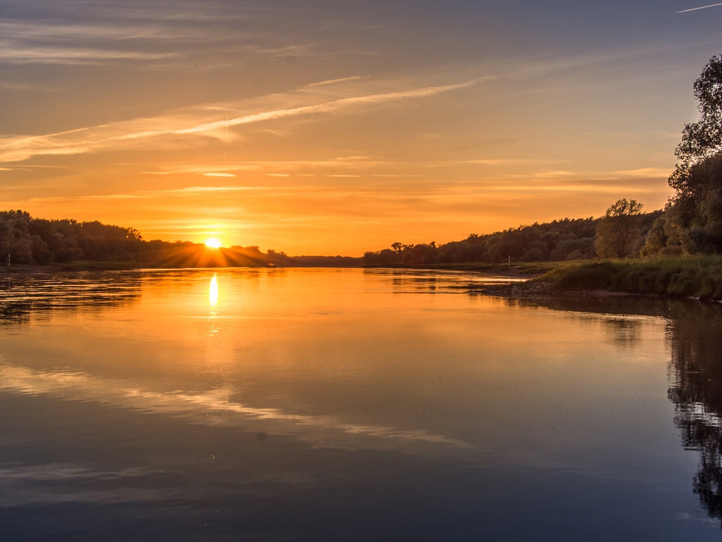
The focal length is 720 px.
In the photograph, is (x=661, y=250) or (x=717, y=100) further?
(x=661, y=250)

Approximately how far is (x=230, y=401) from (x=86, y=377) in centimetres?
393

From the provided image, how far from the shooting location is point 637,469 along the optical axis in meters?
8.90

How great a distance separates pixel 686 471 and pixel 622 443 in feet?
4.05

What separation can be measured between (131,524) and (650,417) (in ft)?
27.2

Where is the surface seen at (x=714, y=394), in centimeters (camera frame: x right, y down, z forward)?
(638, 224, 1328)

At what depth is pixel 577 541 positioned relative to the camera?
6.80m

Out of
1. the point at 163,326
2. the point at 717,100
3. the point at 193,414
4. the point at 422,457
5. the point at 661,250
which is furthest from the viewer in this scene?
the point at 661,250

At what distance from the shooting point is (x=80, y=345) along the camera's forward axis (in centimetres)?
1944

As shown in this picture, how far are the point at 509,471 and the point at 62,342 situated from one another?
49.3 ft

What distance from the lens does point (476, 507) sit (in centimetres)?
755

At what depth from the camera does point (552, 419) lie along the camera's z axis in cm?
1143

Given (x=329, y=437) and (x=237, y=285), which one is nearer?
(x=329, y=437)

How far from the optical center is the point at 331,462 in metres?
8.96

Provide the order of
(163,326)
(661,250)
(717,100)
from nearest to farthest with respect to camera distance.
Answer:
1. (163,326)
2. (717,100)
3. (661,250)

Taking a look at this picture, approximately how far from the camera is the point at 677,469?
8916mm

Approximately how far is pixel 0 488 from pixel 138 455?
68.2 inches

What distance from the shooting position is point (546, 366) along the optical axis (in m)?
16.6

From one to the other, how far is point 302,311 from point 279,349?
1388 centimetres

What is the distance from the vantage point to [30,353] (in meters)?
17.6

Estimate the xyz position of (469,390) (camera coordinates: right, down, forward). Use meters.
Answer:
(2.04, 2.26, 13.67)

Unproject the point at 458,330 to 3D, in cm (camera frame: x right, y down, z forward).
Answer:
(332, 203, 2471)

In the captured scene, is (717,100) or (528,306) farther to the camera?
(717,100)
